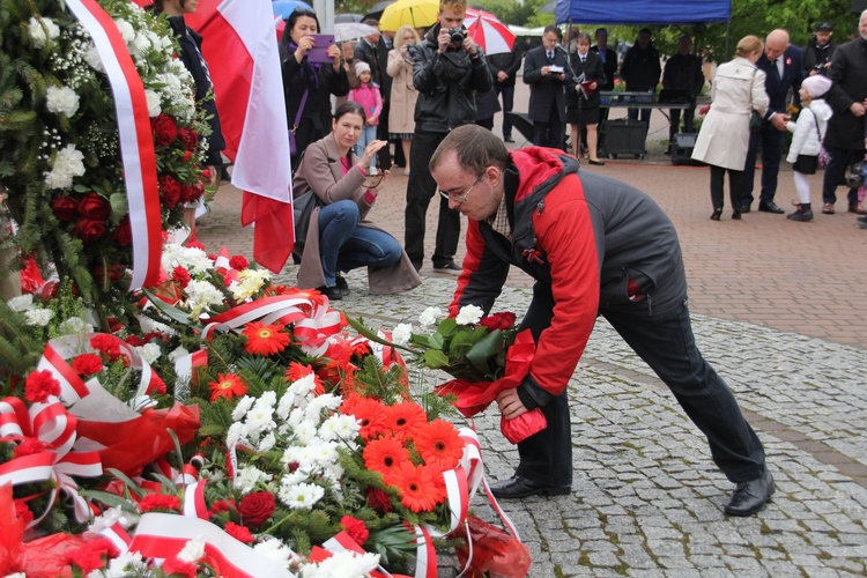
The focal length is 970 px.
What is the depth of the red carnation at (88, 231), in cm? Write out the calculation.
Edges: (74, 229), (106, 229)
Physical size: about 10.0 cm
Size in pixels = 106 - 74 = 32 px
Depth = focal length * physical size / size in pixels = 970 * 10.0 / 32 = 303.1 cm
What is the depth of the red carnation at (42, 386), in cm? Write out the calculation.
Edges: (24, 387), (60, 387)
Physical size: about 10.1 cm
Size in pixels = 60 - 24 = 36 px
Depth = focal length * physical size / size in pixels = 970 * 10.1 / 36 = 272.1 cm
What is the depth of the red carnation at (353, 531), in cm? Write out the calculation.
Edges: (342, 516), (367, 540)
Physical size: about 10.0 cm
Size in pixels = sqrt((367 - 342)^2 + (540 - 516)^2) = 35 px
Depth = focal length * physical size / size in pixels = 970 * 10.0 / 35 = 277.1 cm
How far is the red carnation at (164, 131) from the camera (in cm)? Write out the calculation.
Edges: (164, 113), (164, 146)
Physical size: about 10.7 cm
Size in pixels = 146 - 113 = 33 px
Depth = focal length * physical size / size in pixels = 970 * 10.7 / 33 = 314.5 cm
